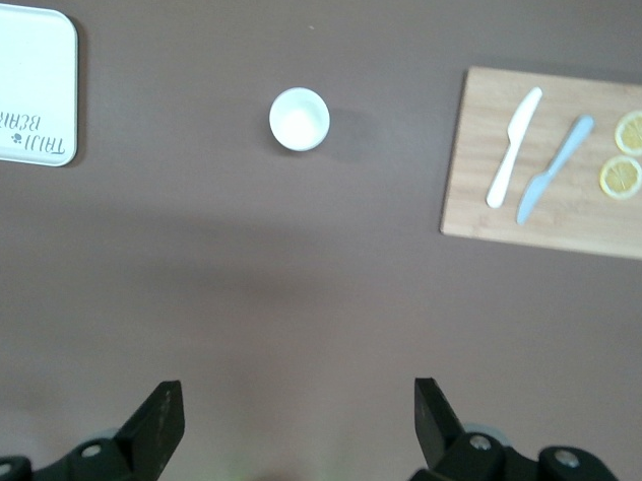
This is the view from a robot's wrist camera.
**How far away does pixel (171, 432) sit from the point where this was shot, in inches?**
5.4

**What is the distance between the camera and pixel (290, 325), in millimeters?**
631

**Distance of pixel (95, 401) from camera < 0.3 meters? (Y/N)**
N.

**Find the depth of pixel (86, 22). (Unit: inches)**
22.5

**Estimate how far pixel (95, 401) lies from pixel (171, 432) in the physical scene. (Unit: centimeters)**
66.1

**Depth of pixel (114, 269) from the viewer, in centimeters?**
63.0

